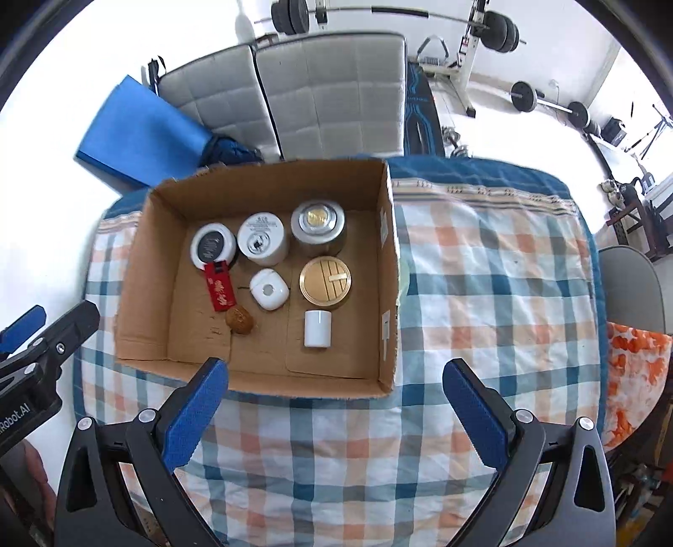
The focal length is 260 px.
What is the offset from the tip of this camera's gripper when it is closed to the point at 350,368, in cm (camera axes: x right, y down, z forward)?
(1.7, 6.1, 16.9)

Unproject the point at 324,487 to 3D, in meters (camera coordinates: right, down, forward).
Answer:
(-0.014, 0.260, 0.259)

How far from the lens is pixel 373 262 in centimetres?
32.9

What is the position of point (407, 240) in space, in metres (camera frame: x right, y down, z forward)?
(0.098, -0.063, 0.337)

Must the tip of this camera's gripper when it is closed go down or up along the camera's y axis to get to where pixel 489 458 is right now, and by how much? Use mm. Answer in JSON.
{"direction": "down", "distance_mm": 22}

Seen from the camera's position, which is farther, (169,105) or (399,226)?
(169,105)

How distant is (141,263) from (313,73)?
57.8 cm

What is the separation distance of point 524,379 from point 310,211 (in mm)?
364

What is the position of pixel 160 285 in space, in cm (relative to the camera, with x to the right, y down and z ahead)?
(-25.5, -0.3, 31.4)

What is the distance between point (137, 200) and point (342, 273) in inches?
18.74

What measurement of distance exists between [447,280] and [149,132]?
83.0cm

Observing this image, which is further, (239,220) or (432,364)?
(239,220)

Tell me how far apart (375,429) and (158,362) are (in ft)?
0.979

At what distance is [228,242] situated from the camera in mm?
325

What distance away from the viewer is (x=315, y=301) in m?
0.297

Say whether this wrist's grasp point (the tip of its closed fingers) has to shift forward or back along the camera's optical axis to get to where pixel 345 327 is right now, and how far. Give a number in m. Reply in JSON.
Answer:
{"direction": "forward", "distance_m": 0.183}

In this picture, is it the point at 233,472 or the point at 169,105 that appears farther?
the point at 169,105

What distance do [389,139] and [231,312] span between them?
67.0 cm

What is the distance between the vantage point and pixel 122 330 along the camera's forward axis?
23.5cm

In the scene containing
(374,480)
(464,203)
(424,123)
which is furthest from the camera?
(424,123)

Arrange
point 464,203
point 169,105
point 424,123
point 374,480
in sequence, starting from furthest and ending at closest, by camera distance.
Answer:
point 424,123
point 169,105
point 464,203
point 374,480

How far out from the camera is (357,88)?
0.523 metres

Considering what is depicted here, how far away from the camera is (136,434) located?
0.052 m

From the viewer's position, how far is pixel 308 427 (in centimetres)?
28.4

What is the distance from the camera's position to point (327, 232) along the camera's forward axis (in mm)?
289

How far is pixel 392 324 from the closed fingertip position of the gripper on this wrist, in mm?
111

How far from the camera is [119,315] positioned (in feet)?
0.764
